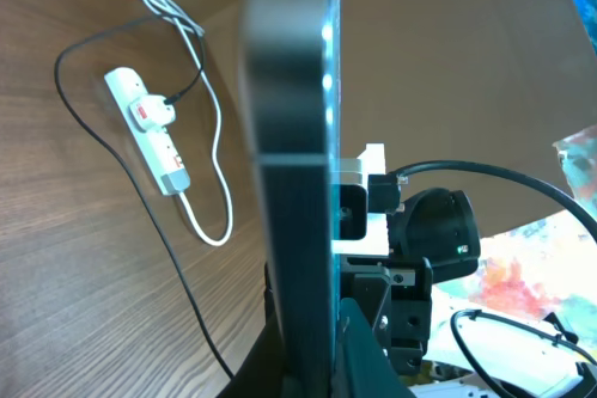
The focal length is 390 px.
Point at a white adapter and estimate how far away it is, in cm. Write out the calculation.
Pixel: (148, 115)
Endpoints: (126, 69), (186, 188)
Apparent size = sqrt((186 - 126)^2 + (188 - 69)^2) = 133 px
True size ≈ 20.2 cm
Depth = focal length * true size / apparent size = 390 * 20.2 / 133 = 59.2 cm
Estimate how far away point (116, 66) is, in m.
0.608
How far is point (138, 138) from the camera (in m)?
0.579
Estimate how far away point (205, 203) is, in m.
0.688
